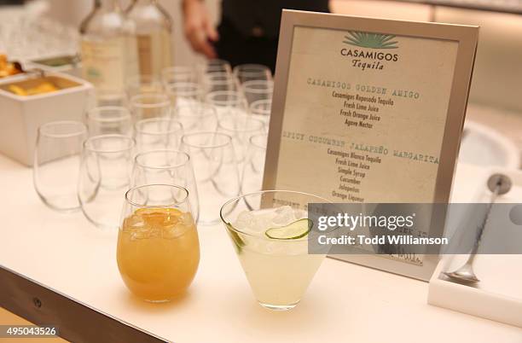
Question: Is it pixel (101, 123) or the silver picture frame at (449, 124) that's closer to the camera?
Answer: The silver picture frame at (449, 124).

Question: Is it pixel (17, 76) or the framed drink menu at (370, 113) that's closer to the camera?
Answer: The framed drink menu at (370, 113).

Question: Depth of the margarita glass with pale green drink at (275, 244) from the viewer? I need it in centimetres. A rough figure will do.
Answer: 86 centimetres.

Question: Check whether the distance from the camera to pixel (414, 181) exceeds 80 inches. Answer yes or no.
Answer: No.

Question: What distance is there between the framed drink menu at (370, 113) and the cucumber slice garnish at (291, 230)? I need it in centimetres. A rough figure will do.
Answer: 18 centimetres.

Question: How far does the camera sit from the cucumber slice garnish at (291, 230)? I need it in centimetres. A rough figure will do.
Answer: 88 centimetres.

